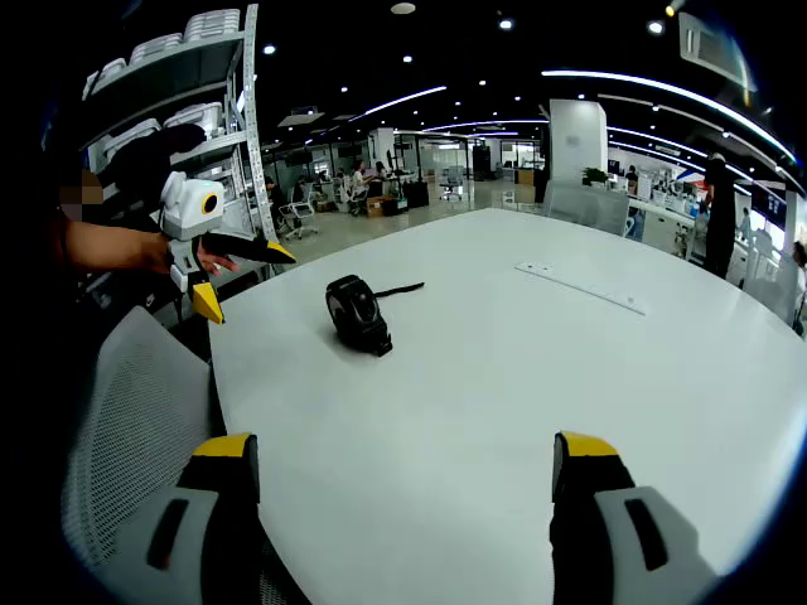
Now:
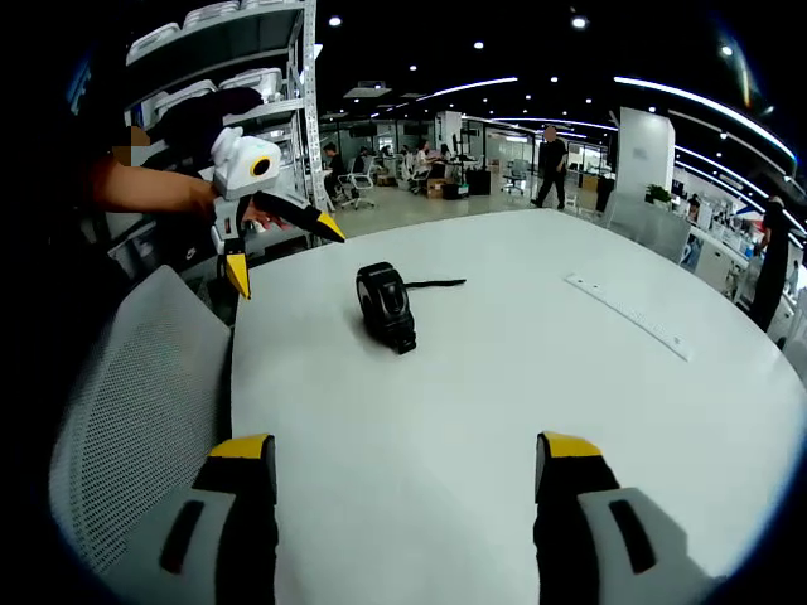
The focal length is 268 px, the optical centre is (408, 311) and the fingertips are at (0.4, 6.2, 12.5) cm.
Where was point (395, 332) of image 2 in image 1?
[371, 336]
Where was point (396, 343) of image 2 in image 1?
[374, 347]
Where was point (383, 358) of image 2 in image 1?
[362, 364]
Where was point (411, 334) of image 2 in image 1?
[386, 337]
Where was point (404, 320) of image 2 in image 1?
[377, 325]
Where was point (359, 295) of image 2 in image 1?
[331, 309]
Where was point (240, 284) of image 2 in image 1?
[212, 309]
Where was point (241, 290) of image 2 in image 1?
[214, 316]
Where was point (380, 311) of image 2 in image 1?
[354, 320]
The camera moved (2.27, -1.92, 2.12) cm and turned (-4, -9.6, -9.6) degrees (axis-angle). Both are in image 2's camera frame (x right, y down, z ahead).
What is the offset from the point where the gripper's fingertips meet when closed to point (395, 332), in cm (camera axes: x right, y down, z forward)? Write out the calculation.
Same point in image 1: (371, 336)
Lens distortion: small
With the camera's turn undone = (371, 336) rotated by (4, 9.6, 9.6) degrees = (414, 314)
Parallax in x = 414 − 395 = 19 px
Pixels from centre = 414 − 408 = 6 px
Depth = (focal length × move right − pixels from centre × move ahead) / parallax = (268 × 2.27 − 6 × 2.12) / 19 = (608.36 − 12.72) / 19 = 595.64 / 19 = 31.3 cm
Right of the camera = (x − centre x) × depth / focal length = (395 − 408) × 31.3 / 268 = -1.5 cm
Down from the camera = (y − centre y) × depth / focal length = (332 − 311) × 31.3 / 268 = 2.5 cm
Offset = (right, down, depth) − fingertips = (-1.5, 2.5, 31.3) − (0.4, 6.2, 12.5) = (-1.9, -3.7, 18.8) cm
Between the fingers? no
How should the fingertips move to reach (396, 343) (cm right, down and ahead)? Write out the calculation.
Same point in image 1: (374, 347)
Lens distortion: small
With the camera's turn undone = (374, 347) rotated by (4, 9.6, 9.6) degrees = (415, 326)
Parallax in x = 415 − 396 = 19 px
Pixels from centre = 415 − 408 = 7 px
Depth = (focal length × move right − pixels from centre × move ahead) / parallax = (268 × 2.27 − 7 × 2.12) / 19 = (608.36 − 14.84) / 19 = 593.52 / 19 = 31.2 cm
Right of the camera = (x − centre x) × depth / focal length = (396 − 408) × 31.2 / 268 = -1.4 cm
Down from the camera = (y − centre y) × depth / focal length = (343 − 311) × 31.2 / 268 = 3.7 cm
Offset = (right, down, depth) − fingertips = (-1.4, 3.7, 31.2) − (0.4, 6.2, 12.5) = (-1.8, -2.5, 18.7) cm
Between the fingers? no
